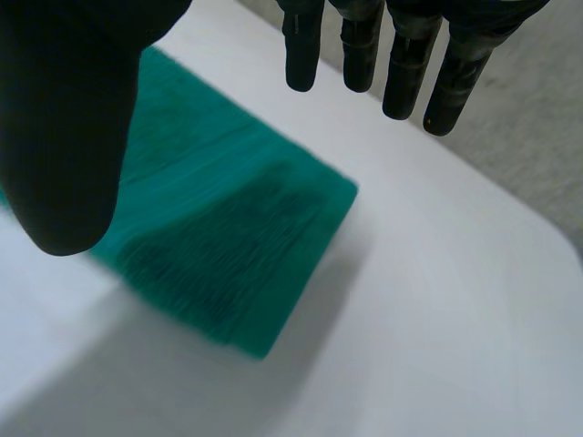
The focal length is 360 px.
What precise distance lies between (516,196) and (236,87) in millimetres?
446

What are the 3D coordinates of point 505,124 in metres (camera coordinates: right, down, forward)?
(0.312, -0.131, 0.512)

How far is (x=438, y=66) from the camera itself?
51.6cm

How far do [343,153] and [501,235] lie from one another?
214mm

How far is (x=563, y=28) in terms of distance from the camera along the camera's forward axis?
442 mm

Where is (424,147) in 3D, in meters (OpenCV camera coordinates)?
(0.196, -0.097, 0.512)

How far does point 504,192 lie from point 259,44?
41.7 centimetres

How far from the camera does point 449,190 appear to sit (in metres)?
0.445

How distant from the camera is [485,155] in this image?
0.540 metres

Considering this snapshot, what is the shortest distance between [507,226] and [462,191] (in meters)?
0.070

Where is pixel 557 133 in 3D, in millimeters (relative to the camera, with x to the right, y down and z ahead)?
(370, -113, 489)

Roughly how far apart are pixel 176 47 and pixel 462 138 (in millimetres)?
423

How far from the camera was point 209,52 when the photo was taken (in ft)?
1.402

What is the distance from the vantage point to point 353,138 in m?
0.435

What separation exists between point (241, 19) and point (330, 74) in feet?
0.528

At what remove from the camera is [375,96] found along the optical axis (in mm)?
568

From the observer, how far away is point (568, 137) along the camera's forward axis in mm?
485

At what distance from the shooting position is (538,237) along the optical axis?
1.560 ft
